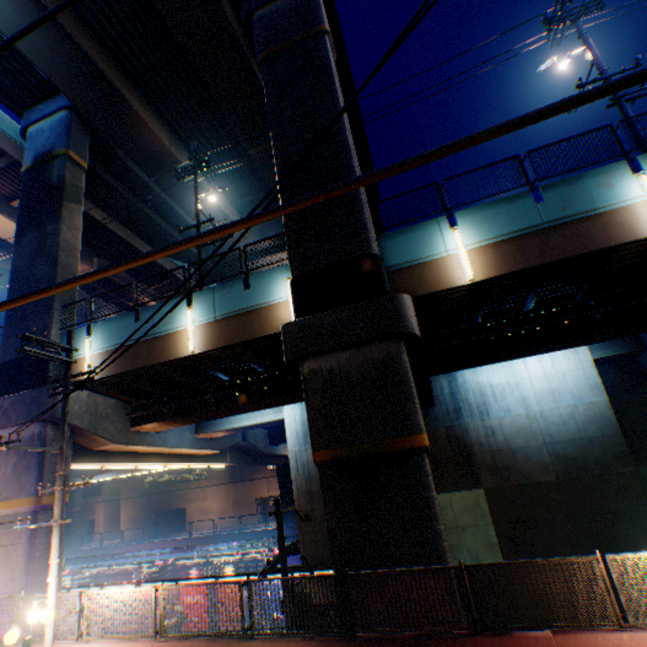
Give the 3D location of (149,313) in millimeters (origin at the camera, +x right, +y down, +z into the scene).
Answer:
(-7175, -393, 15627)

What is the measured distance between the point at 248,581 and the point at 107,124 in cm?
2364

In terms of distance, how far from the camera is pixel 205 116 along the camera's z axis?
24.1 meters

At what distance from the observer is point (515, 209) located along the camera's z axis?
12.8m

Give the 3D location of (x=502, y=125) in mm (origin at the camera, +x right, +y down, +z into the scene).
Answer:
(547, -608, 1288)

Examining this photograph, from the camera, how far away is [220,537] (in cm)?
3245

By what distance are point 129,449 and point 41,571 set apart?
22.0 ft

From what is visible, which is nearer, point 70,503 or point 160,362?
point 160,362

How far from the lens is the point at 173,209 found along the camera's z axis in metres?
28.0

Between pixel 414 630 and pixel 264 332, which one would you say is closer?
pixel 414 630

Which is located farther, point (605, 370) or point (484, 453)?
point (605, 370)

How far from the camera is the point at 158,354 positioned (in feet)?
48.9

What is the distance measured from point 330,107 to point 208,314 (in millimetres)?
9216

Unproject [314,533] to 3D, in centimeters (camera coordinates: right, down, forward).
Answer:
(-49, 1067, 1948)

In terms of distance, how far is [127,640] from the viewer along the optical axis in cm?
956

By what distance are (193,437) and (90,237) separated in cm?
1864

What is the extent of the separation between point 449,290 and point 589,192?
4.80m

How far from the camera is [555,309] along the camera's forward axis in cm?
1488

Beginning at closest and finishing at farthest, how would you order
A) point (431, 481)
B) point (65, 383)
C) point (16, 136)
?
point (431, 481)
point (65, 383)
point (16, 136)

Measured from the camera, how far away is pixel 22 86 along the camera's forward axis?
20.5 meters

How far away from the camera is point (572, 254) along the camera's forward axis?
1196 centimetres

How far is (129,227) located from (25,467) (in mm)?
19789

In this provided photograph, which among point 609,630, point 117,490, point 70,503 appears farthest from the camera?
point 117,490
